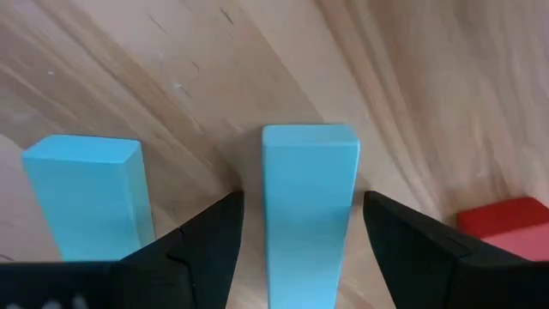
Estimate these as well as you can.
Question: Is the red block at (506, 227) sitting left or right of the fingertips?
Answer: Right.

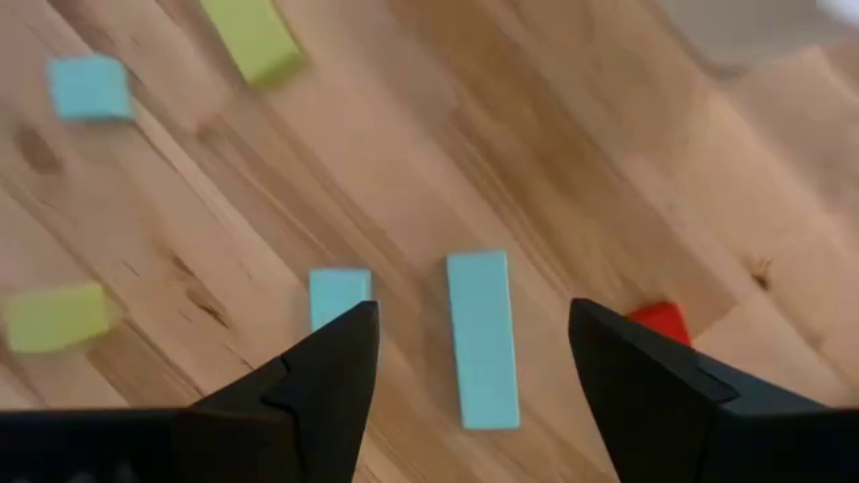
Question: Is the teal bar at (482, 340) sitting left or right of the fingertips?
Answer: Right.

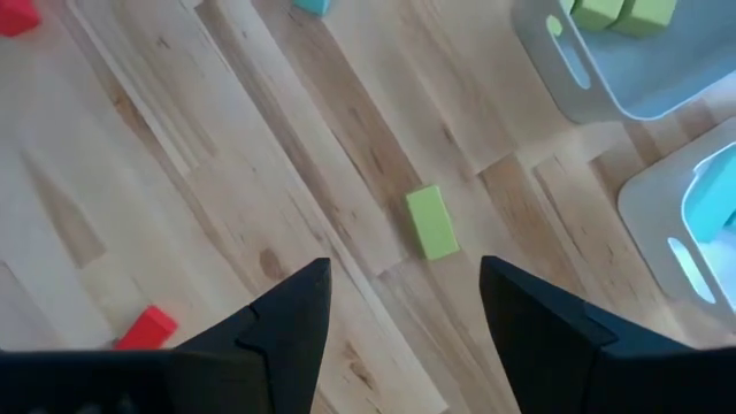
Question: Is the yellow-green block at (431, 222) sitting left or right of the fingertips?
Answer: Right.

